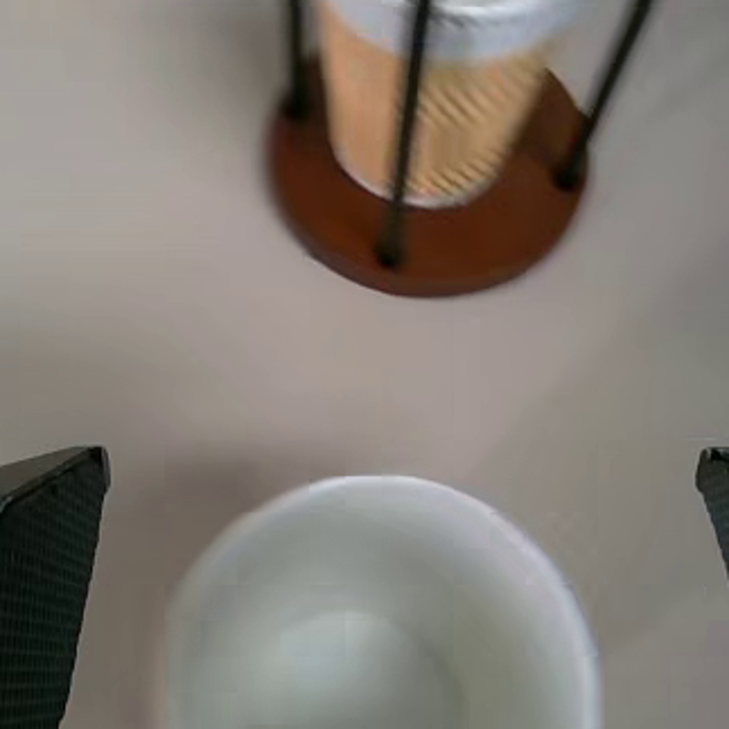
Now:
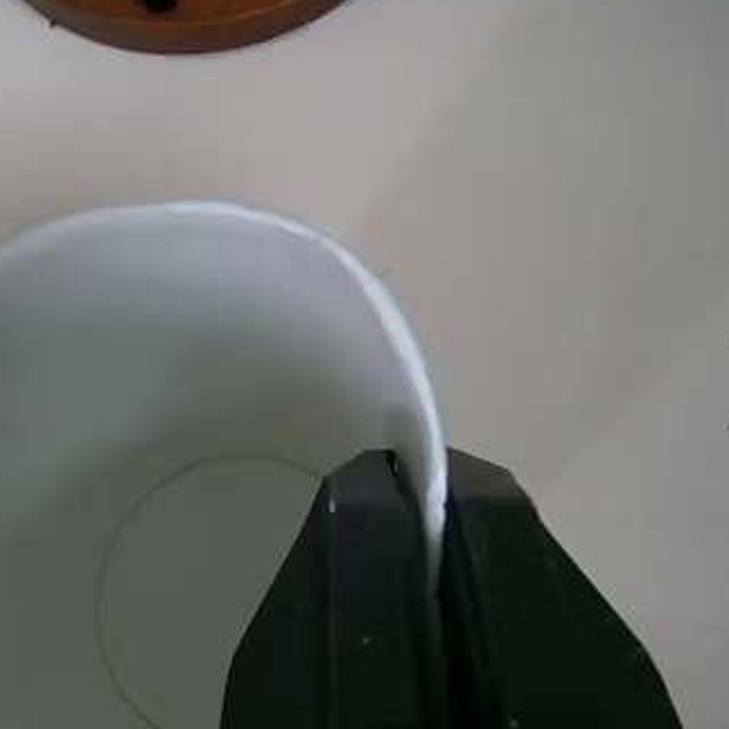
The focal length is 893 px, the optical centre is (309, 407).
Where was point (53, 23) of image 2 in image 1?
[314, 257]
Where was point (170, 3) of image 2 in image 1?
[396, 261]
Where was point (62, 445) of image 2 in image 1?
[323, 537]
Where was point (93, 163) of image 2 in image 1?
[325, 355]
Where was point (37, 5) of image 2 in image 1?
[306, 243]
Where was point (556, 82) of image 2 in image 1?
[647, 365]
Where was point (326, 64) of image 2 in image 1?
[492, 321]
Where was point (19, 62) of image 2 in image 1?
[285, 277]
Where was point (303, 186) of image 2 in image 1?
[465, 400]
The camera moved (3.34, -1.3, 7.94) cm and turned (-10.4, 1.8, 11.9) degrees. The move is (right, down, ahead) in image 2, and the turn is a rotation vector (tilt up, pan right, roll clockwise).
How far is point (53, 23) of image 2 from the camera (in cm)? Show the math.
In image 1: (314, 257)
Lens distortion: small
With the camera's turn undone = (314, 257) rotated by (10.4, -1.8, -11.9) degrees = (236, 89)
Disparity in x = 236 − 53 = 183 px
Pixels from centre = 236 − 309 = -73 px
Depth = (focal length × move right − pixels from centre × move ahead) / disparity = (893 × 3.34 − (-73) × 7.94) / 183 = (2982.62 − (-579.62)) / 183 = 3562.24 / 183 = 19.5 cm
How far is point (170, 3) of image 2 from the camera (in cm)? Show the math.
In image 1: (396, 261)
Lens distortion: small
With the camera's turn undone = (396, 261) rotated by (10.4, -1.8, -11.9) degrees = (321, 76)
Disparity in x = 321 − 170 = 151 px
Pixels from centre = 321 − 309 = 12 px
Depth = (focal length × move right − pixels from centre × move ahead) / disparity = (893 × 3.34 − 12 × 7.94) / 151 = (2982.62 − 95.28) / 151 = 2887.34 / 151 = 19.1 cm
